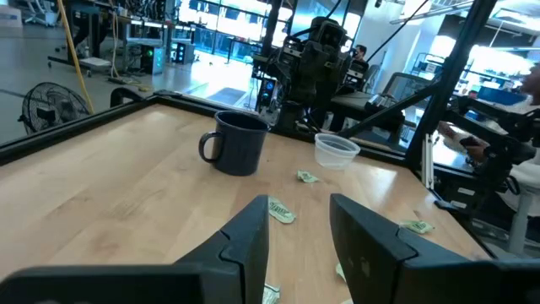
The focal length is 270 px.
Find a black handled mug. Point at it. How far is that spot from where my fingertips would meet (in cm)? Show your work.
Where the fingertips would meet: pixel (297, 202), depth: about 11.0 cm
Black handled mug: pixel (240, 132), depth: about 45.8 cm
Ahead = object depth - fingertip depth = 45.8 - 11.0 = 34.8 cm
Right of the fingertips: about -6.3 cm
Down from the fingertips: about -5.7 cm
Total distance = sqrt(ahead^2 + right^2 + down^2) = sqrt(34.8^2 + (-6.3)^2 + (-5.7)^2) = 35.8 cm
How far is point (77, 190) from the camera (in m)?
0.351
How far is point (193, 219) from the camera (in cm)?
35.3
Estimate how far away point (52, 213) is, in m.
0.306
